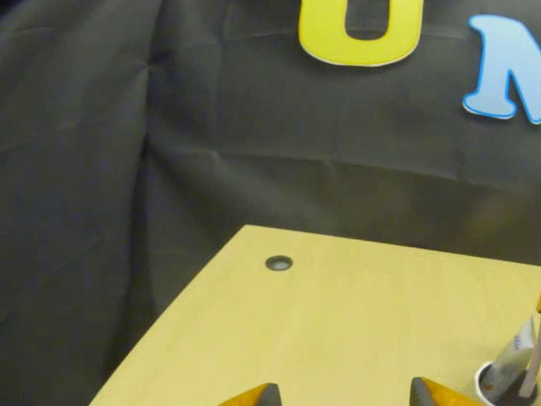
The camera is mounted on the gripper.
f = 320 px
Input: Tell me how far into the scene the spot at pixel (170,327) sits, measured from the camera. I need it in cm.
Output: 43.3 cm
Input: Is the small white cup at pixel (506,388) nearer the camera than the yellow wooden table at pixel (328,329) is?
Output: yes
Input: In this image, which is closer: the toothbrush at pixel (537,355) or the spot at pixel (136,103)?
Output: the toothbrush at pixel (537,355)
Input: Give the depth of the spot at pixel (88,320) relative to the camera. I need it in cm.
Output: 66.4 cm
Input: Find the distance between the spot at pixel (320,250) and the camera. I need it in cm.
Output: 65.0 cm
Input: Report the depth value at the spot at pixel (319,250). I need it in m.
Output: 0.650 m
